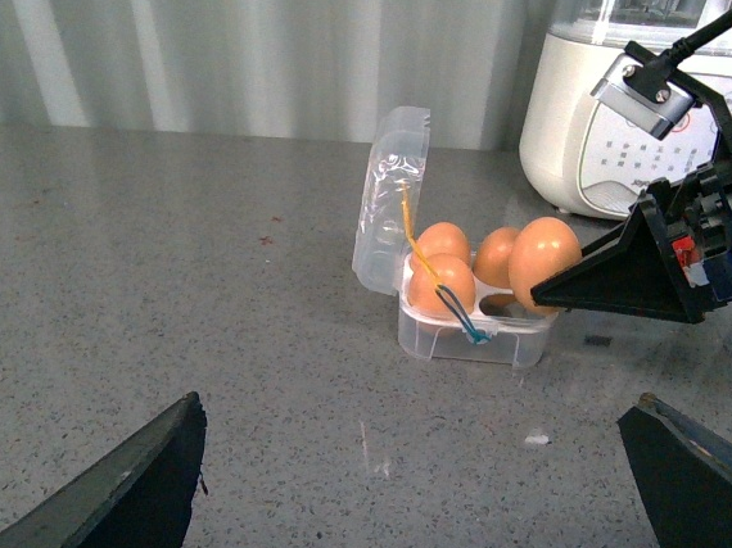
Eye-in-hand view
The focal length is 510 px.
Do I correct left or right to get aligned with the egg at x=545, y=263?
right
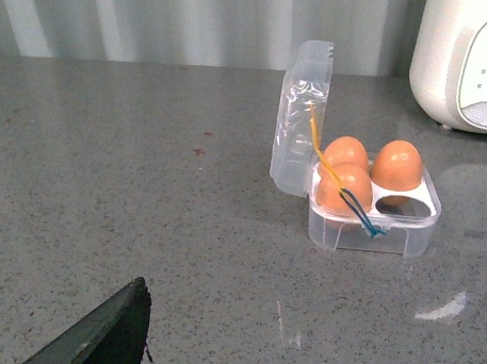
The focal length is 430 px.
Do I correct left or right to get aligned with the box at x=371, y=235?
right
